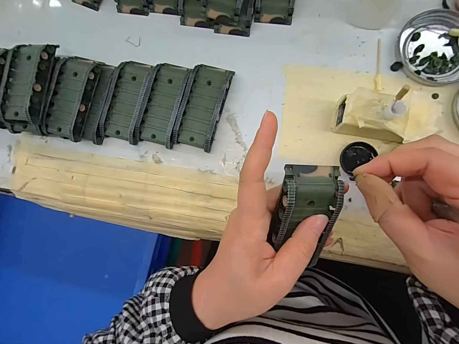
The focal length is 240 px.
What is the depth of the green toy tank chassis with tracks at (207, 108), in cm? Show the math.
Edges: (214, 67), (190, 145)
Actual size ≈ 9.2 cm
Apparent size = √((214 − 190)² + (145 − 67)²) = 82 px
Distance from the camera = focal length × actual size / apparent size = 240 × 9.2 / 82 = 26.9 cm
